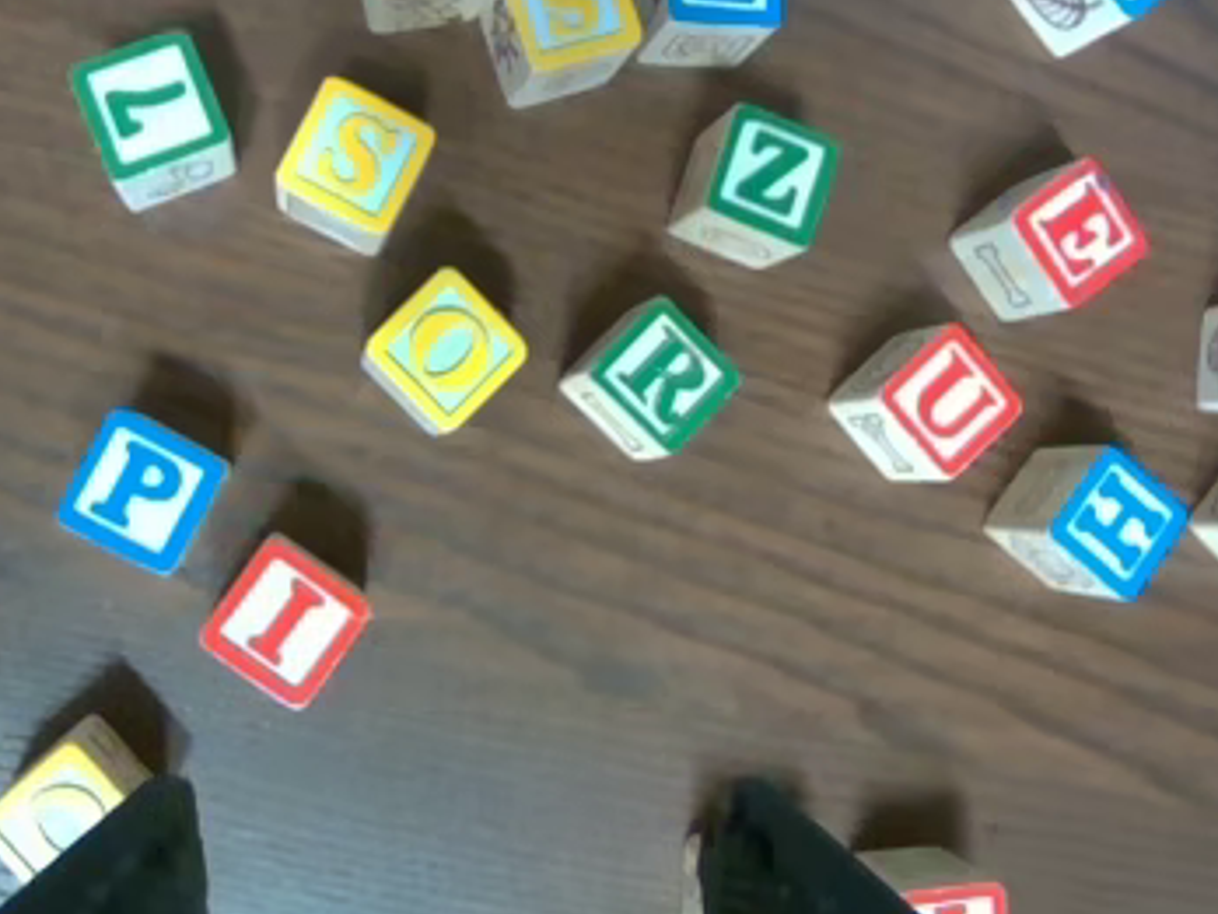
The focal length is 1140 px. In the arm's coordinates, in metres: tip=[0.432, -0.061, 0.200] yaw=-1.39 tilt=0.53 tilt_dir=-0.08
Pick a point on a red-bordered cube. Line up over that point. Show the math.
Red-bordered cube: at (285, 621)
Going straight down, the gripper lands at: (330, 626)
Error right in the picture ≈ -0.011 m
Error up in the picture ≈ 0.001 m
Picture right, in the arm's axes = (cos(yaw), sin(yaw)) = (cos(-1.39), sin(-1.39)) = (0.180, -0.984)
Picture up, in the arm's axes = (-sin(yaw), cos(yaw)) = (0.984, 0.180)
Move = error right · picture right + error up · picture up = -0.011 · (0.180, -0.984) + 0.001 · (0.984, 0.180) = (-0.001, 0.011) m
Goal = tip + move = (0.432, -0.061) + (-0.001, 0.011) = (0.431, -0.050) m
Distance to move = √((-0.001)² + 0.011²) = 0.011 m
Already lined up (within 0.02 m)? 0.011 < 0.02, so yes
